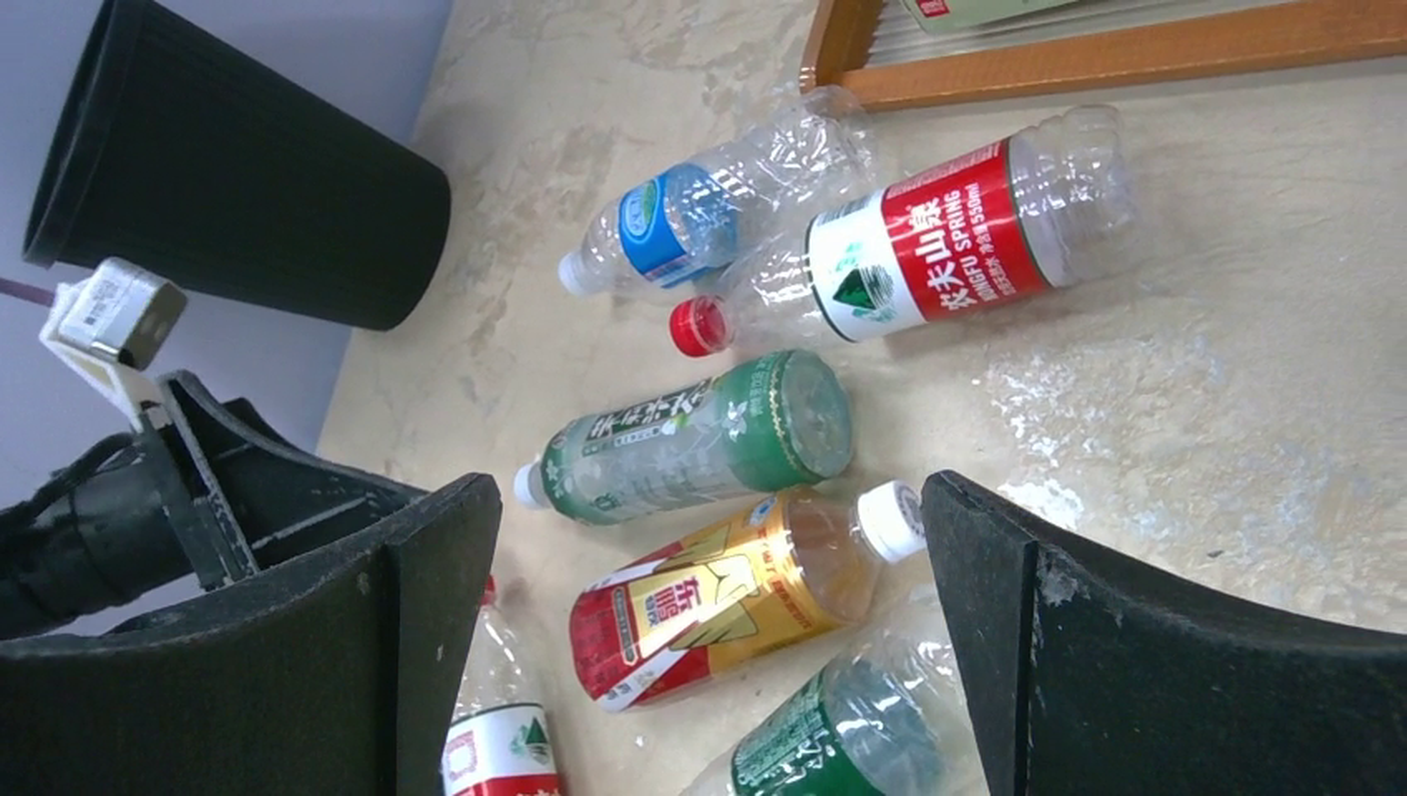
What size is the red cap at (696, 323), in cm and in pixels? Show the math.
Real span ≈ 3.0 cm
Edges: (689, 301), (707, 355)
Span in the image = √((707 − 689)² + (355 − 301)²) = 57 px
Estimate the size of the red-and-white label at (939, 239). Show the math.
Real span ≈ 8.7 cm
Edges: (811, 276), (1017, 218)
Span in the image = √((1017 − 811)² + (276 − 218)²) = 214 px
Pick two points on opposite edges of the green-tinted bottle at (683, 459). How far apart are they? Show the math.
Real span ≈ 5.7 cm
Edges: (670, 392), (693, 505)
Span in the image = √((693 − 670)² + (505 − 392)²) = 115 px
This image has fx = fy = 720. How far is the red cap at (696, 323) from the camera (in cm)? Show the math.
Depth = focal length × real span / span in the image = 720 × 3.0 / 57 = 37.9 cm
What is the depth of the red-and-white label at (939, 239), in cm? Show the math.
Depth = focal length × real span / span in the image = 720 × 8.7 / 214 = 29.3 cm
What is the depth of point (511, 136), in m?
0.653
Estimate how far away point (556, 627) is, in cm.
46.7
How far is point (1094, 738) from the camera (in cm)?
8.2
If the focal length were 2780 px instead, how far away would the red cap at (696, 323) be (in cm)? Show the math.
Depth = focal length × real span / span in the image = 2780 × 3.0 / 57 = 146.3 cm
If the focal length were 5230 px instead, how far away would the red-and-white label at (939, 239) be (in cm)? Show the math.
Depth = focal length × real span / span in the image = 5230 × 8.7 / 214 = 212.6 cm
